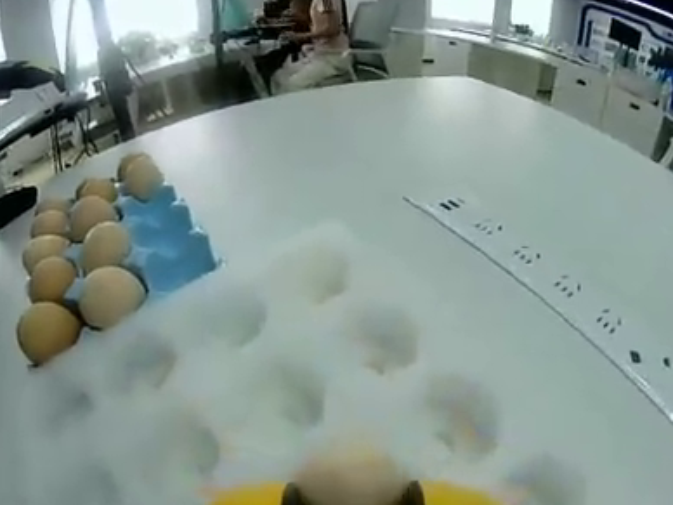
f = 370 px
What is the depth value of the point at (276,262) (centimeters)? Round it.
~21 centimeters
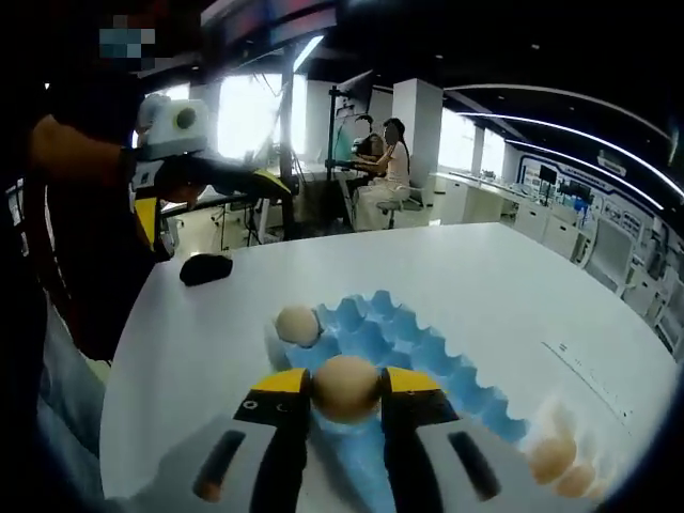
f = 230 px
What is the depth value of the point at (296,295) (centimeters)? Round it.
~31 centimeters
